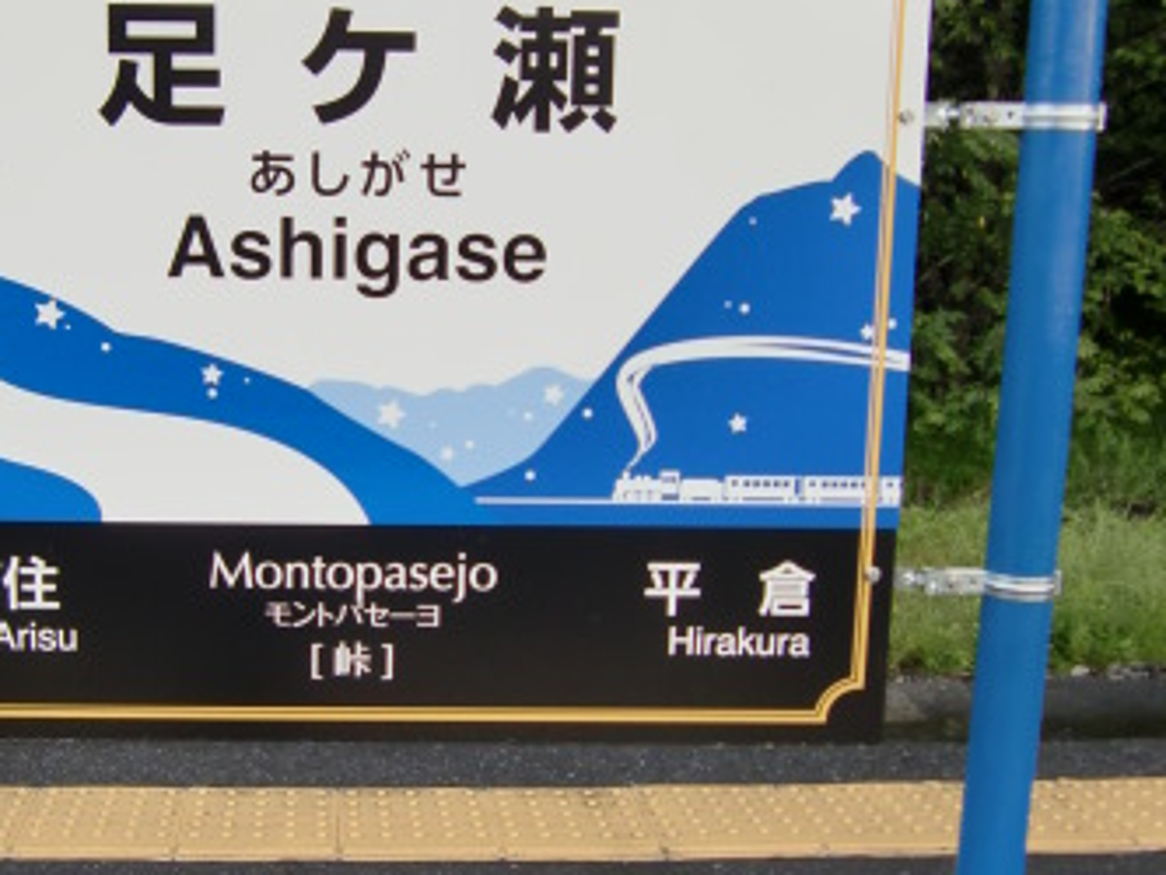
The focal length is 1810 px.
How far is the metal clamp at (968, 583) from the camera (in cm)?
204.4
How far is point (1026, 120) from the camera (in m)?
1.933
